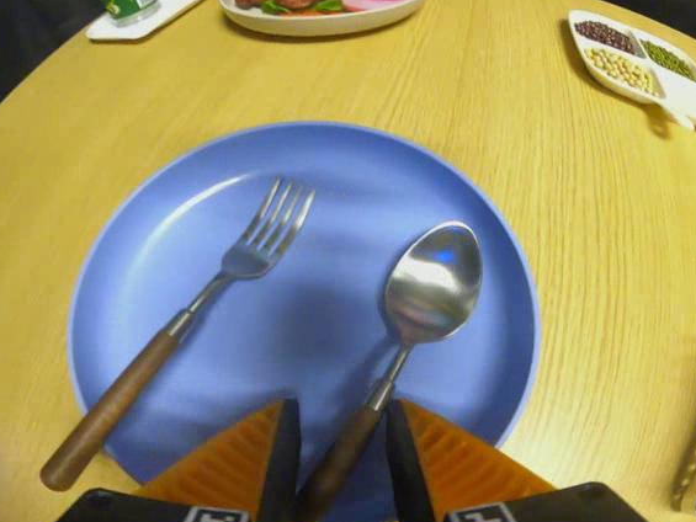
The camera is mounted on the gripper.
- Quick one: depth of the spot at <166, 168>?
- 18.7 centimetres
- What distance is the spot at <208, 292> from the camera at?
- 17.7 centimetres
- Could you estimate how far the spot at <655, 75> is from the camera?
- 23.9 centimetres
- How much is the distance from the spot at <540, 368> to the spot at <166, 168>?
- 21.3 centimetres
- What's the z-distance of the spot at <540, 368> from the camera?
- 16.4 centimetres
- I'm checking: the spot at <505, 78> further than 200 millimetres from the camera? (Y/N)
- Y
